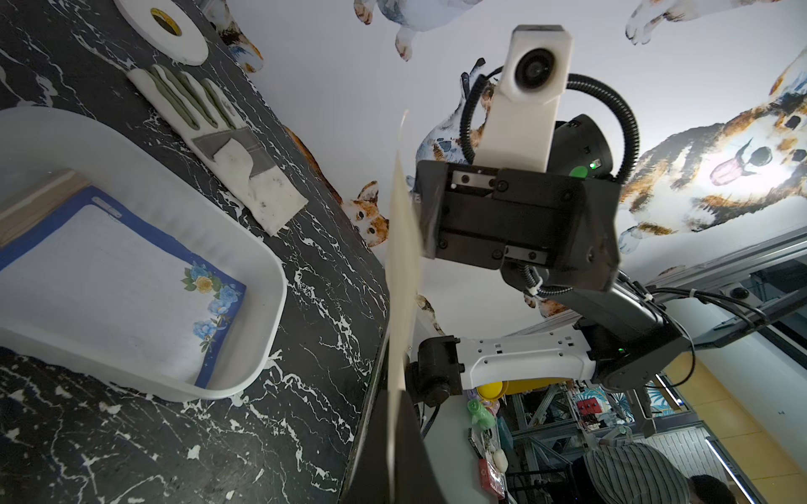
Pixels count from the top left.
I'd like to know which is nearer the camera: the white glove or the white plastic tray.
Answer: white plastic tray
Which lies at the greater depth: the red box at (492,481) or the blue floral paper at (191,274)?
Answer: red box
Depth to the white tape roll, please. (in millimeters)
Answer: 436
